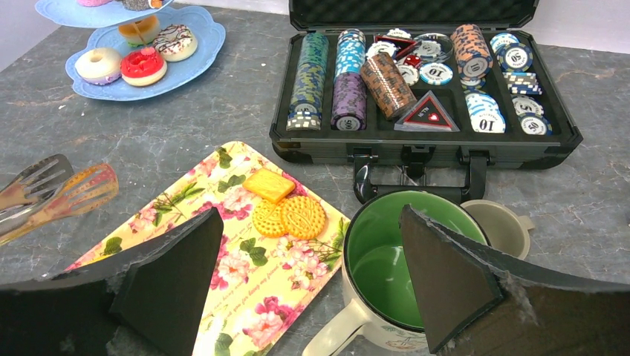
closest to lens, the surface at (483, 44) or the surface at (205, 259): surface at (205, 259)
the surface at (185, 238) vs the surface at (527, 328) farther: surface at (185, 238)
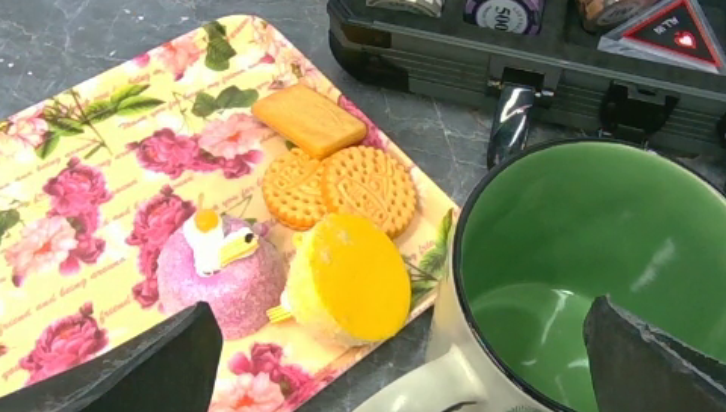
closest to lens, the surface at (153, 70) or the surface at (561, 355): surface at (561, 355)
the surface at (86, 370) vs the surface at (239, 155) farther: surface at (239, 155)
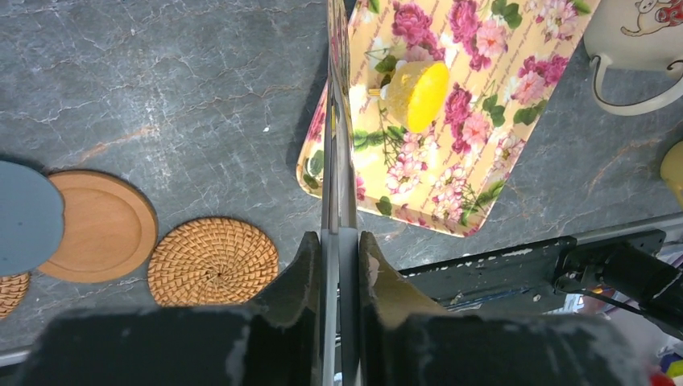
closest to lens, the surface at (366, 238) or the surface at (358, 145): surface at (366, 238)
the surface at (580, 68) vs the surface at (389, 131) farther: surface at (580, 68)
